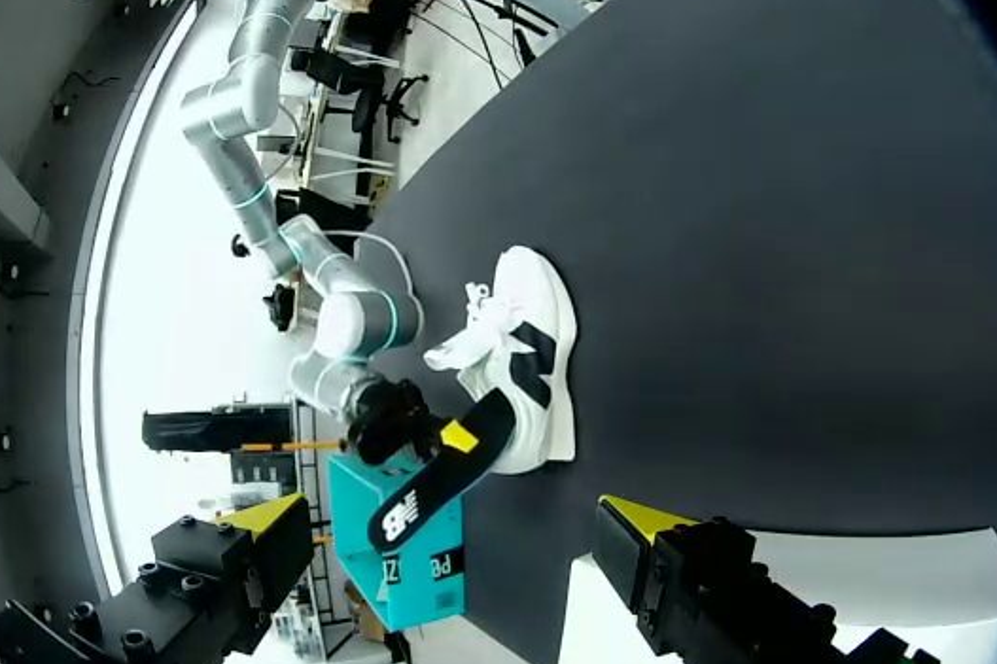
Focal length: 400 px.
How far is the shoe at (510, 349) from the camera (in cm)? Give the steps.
True size ≈ 25.2 cm
Endpoints: (472, 285), (574, 455)
Size in pixels = √((574 − 472)² + (455 − 285)²) = 198 px
Distance = focal length × true size ÷ size in pixels = 400 × 25.2 ÷ 198 = 50.9 cm
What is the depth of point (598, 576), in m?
0.256
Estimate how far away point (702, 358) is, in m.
0.329
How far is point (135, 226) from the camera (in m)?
2.612
